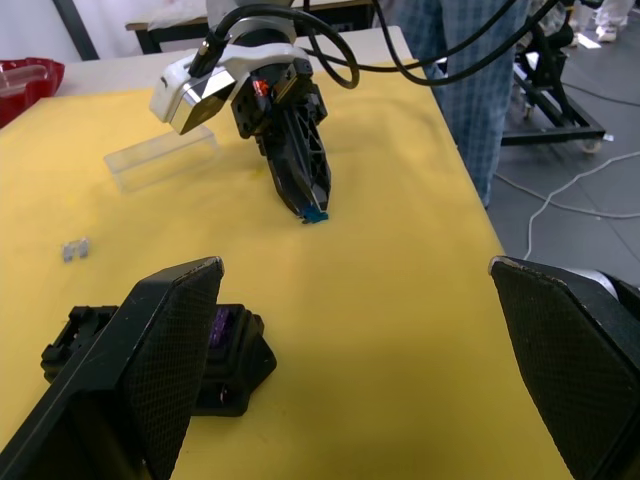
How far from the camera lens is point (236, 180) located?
0.323 meters

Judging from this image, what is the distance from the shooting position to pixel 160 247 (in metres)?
0.270

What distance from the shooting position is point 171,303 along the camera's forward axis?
7.0 centimetres

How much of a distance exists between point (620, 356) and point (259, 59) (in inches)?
10.34

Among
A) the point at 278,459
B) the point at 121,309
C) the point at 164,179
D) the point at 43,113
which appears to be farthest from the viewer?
the point at 43,113

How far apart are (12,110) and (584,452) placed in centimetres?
66.6

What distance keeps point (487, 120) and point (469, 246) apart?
0.982m

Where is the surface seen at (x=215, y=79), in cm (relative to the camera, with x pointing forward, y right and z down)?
(24.8, -6.9, -10.2)

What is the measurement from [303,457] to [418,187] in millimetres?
197

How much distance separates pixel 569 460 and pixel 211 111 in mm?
268

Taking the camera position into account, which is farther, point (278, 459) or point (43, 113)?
point (43, 113)

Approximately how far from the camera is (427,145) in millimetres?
335

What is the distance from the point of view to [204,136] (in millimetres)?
357

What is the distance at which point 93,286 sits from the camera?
24.9 cm

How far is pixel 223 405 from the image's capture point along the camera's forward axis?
16.4 cm

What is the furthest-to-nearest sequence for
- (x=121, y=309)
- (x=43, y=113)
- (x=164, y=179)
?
(x=43, y=113)
(x=164, y=179)
(x=121, y=309)

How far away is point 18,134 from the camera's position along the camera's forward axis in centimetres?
46.8

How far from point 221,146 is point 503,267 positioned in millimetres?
326

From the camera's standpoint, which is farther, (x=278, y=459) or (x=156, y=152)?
(x=156, y=152)

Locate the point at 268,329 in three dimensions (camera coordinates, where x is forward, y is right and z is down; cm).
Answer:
(20.7, -2.9, 4.6)

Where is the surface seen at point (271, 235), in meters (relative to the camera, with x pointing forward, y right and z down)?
(0.264, -0.035, -0.004)

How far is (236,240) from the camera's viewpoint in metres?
0.265

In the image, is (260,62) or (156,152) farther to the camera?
(156,152)
